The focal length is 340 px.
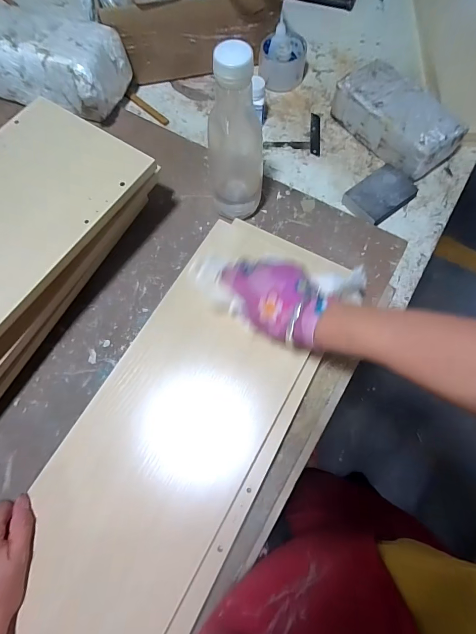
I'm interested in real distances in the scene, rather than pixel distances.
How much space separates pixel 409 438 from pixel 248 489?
1.113 meters

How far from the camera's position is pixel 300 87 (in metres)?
0.666

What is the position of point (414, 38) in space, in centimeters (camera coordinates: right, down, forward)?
(36.3, -57.1, 70.1)

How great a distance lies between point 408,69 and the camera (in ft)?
2.197

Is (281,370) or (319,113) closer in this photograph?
(281,370)

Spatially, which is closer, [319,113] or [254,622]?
[254,622]

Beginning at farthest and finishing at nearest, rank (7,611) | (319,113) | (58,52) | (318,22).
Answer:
(318,22) → (319,113) → (58,52) → (7,611)

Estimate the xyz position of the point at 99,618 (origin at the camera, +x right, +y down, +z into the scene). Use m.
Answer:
(-0.139, 0.303, 0.343)

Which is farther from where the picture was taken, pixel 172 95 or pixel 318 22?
pixel 318 22

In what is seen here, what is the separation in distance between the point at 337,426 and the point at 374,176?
996mm

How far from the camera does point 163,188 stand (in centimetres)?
55.7

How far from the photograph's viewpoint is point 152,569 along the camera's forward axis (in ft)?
1.168

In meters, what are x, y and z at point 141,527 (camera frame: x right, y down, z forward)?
(-0.105, 0.229, 0.370)

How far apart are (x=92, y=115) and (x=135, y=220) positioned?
0.232m

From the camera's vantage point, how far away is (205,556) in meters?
0.357

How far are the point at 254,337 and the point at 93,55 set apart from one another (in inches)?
20.04

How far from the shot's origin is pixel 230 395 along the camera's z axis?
0.415 metres

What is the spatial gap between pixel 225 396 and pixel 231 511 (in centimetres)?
12.4

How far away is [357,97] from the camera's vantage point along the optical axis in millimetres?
567

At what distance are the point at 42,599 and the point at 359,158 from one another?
743 millimetres

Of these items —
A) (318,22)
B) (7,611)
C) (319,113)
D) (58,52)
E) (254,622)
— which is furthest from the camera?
(318,22)

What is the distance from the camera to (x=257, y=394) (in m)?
0.412

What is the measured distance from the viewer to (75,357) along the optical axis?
0.470 m
